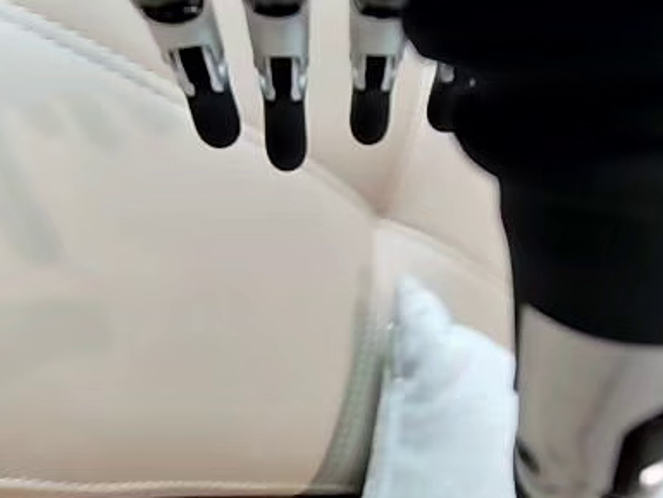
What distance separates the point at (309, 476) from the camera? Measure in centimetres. Around 31.1 centimetres
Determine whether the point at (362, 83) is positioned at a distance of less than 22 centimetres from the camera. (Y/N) Y
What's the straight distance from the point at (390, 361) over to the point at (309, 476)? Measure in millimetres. Around 92 millimetres
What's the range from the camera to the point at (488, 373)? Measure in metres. Around 0.342 metres
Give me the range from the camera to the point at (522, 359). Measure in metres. Around 0.081 metres
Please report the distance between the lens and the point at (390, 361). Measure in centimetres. Around 35.9 centimetres
